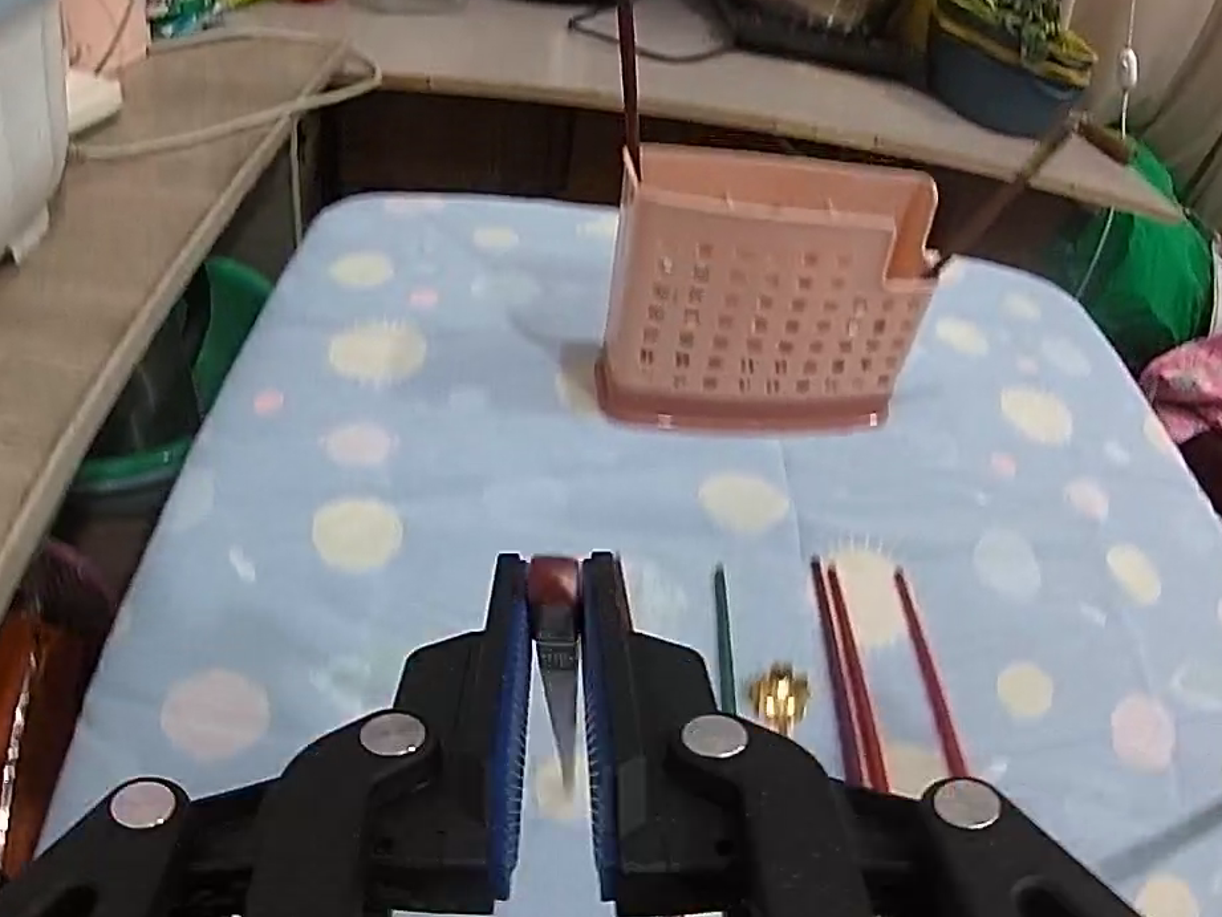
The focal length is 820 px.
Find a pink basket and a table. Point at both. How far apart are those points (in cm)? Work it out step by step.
Pink basket: pixel (759, 333), depth ≈ 43.5 cm
Table: pixel (421, 433), depth ≈ 45.0 cm
Gap in the image plane ≈ 19.4 cm
Depth gap = 45.0 - 43.5 = 1.5 cm
Straight-line distance = sqrt(gap in the image plane^2 + depth gap^2) = sqrt(19.4^2 + 1.5^2) = 19.5 cm
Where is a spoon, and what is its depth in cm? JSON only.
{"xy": [772, 688], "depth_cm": 33.4}
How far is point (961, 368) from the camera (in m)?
0.546
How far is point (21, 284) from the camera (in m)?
0.408
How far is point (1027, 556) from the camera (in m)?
0.408
